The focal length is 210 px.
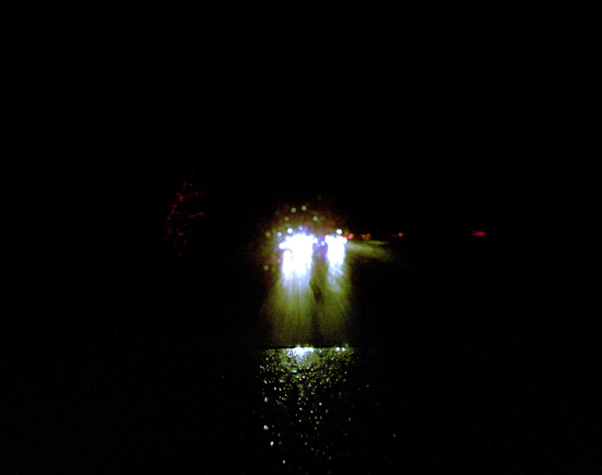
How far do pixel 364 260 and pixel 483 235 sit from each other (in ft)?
62.2

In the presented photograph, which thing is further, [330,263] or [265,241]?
[265,241]

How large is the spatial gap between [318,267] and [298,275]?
2.49 metres

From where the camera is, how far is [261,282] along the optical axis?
8.07 m

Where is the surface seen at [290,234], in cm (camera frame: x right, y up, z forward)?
(-158, 69, 2894)

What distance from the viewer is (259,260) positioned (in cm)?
1549

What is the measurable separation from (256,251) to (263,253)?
16.2ft

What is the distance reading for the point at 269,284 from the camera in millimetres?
7673

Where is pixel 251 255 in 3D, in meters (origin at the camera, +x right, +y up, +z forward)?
(-4.84, -1.49, 20.12)

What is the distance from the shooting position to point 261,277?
29.9 feet

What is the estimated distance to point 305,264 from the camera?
12.7 m

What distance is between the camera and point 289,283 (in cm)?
769

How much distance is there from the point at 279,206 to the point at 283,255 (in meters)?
35.6

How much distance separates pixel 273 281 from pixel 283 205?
1772 inches

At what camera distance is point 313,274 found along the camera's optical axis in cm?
915

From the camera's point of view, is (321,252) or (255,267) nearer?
(255,267)

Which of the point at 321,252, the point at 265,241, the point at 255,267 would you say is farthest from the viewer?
the point at 265,241

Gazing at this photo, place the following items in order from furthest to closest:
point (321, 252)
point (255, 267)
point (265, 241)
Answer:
1. point (265, 241)
2. point (321, 252)
3. point (255, 267)

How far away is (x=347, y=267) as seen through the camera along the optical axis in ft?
36.4

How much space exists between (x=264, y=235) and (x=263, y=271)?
1464 inches

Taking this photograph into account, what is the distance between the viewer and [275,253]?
22561 millimetres

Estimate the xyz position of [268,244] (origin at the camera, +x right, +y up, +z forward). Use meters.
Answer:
(-6.95, -0.96, 43.16)
